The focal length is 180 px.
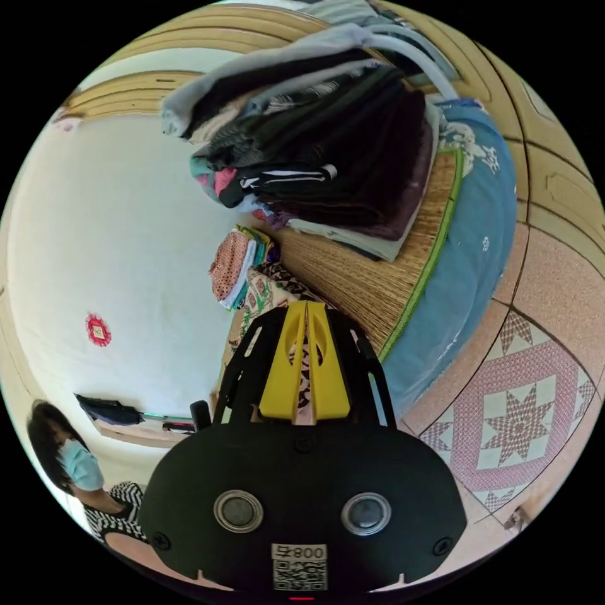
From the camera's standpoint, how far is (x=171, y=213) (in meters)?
0.913

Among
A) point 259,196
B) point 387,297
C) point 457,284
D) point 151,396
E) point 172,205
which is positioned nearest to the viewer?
point 457,284

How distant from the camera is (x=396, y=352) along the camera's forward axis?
0.270 metres

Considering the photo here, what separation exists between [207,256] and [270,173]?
1.091 m

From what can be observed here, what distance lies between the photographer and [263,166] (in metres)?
0.303

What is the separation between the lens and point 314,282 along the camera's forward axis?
0.519 meters

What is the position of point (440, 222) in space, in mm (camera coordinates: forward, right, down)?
(208, 227, -139)

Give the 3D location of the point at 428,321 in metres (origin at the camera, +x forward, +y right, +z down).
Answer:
(0.237, 0.205, 0.021)

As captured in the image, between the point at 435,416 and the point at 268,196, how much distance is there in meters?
1.111

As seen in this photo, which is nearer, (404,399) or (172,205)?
(404,399)

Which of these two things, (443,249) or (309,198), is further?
(309,198)

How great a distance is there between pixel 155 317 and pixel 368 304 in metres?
1.627

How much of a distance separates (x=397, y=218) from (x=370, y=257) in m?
0.110

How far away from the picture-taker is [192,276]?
121.8 cm

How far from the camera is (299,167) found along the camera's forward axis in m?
0.251

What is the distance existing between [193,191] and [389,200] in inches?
50.06

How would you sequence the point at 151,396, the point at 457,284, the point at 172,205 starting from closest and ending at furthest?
the point at 457,284 < the point at 172,205 < the point at 151,396

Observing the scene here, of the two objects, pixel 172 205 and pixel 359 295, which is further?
pixel 172 205

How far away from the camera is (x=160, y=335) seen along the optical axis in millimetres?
1287

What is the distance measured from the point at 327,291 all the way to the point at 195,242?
3.764 feet

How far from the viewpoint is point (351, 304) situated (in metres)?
0.372

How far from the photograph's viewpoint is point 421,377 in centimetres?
26.4

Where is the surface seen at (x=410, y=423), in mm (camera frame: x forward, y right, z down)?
(674, 561, 584)
